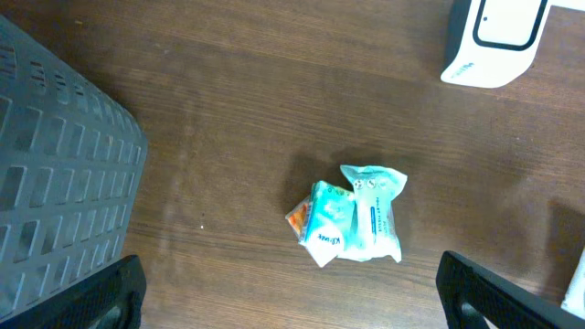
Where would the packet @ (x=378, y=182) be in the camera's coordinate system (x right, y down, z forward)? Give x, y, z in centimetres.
(10.2, 2.0, 35.1)

